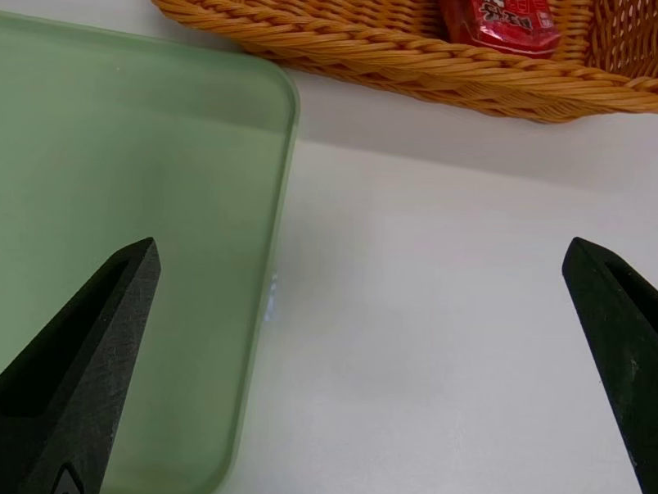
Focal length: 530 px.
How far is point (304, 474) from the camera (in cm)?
29.1
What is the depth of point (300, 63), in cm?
33.0
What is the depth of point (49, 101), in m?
0.327
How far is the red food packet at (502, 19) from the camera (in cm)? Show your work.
Actual size ≈ 5.8 cm
Endpoints: (443, 19), (552, 19)
Size in pixels = 552 - 443 = 109 px
Depth = focal length · actual size / size in pixels = 530 · 5.8 / 109 = 28.2 cm
